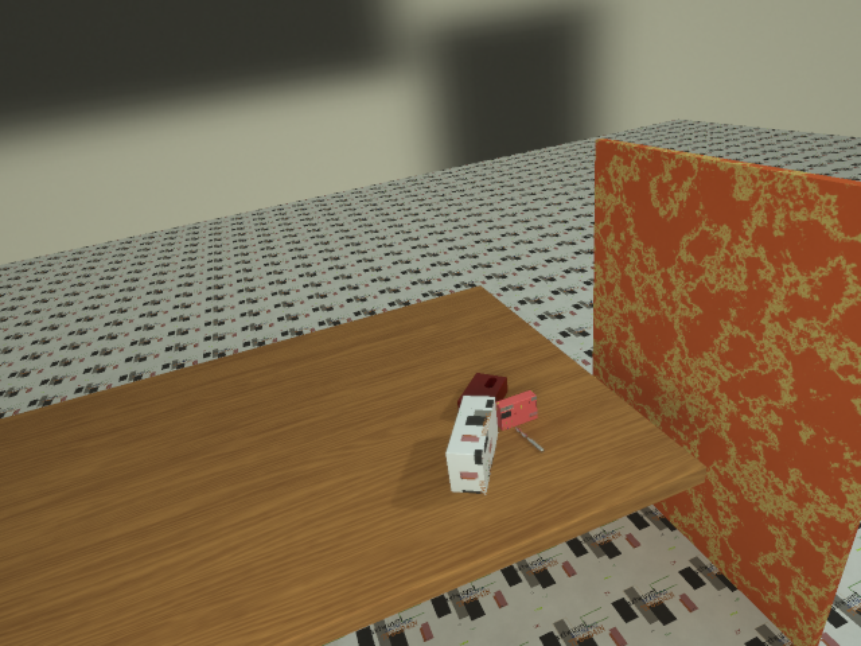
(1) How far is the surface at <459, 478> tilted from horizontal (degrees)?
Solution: around 90°
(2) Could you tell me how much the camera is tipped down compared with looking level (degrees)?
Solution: around 28°
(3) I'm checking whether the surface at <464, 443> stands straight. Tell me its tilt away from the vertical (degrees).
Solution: around 90°
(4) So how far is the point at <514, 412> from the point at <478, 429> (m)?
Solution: around 0.106m
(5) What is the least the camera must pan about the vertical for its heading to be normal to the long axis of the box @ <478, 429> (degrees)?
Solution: around 76°
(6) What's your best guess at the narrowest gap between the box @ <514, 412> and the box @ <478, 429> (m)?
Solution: around 0.008m
